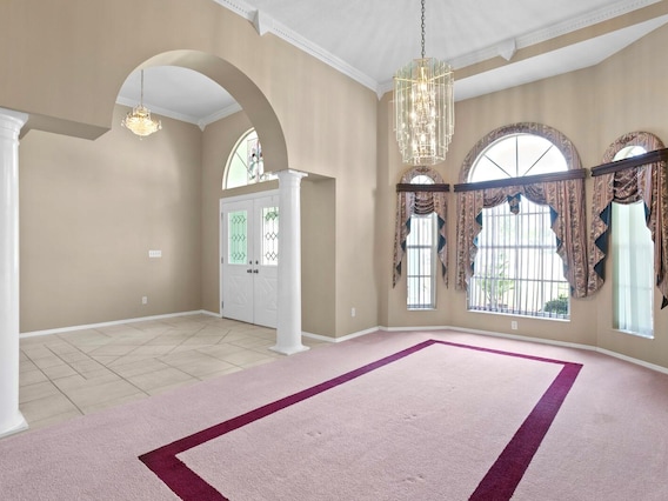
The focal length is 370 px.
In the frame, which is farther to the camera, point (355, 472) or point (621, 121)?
point (621, 121)

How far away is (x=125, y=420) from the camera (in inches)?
118

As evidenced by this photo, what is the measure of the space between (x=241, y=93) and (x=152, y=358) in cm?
340

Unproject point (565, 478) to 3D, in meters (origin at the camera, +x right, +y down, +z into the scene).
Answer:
(1.35, 1.33, 2.11)

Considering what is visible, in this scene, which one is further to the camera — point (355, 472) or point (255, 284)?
point (255, 284)

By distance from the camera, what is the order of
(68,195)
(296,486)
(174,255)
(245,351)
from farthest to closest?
(174,255) > (68,195) > (245,351) > (296,486)

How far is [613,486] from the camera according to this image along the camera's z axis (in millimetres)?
2022

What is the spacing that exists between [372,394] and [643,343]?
3.31 metres

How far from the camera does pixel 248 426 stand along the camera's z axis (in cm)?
285

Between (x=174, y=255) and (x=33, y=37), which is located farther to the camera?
(x=174, y=255)

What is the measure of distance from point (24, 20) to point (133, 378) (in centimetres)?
320

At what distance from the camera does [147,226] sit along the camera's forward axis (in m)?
7.20

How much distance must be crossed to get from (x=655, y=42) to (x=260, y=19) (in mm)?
4412

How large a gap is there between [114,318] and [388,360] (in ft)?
16.6

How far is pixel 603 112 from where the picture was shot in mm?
4612

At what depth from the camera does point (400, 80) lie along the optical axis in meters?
3.59

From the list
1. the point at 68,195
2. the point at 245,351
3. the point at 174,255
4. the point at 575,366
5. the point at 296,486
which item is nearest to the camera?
the point at 296,486

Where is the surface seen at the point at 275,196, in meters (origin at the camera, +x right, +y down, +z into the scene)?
(-0.99, -0.92, 6.45)

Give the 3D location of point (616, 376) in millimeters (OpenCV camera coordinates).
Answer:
(2966, 1325, 3769)

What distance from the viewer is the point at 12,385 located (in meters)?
2.83

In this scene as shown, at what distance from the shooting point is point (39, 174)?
19.5 ft

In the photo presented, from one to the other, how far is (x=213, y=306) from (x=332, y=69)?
5.03 metres

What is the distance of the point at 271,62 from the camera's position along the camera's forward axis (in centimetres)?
446
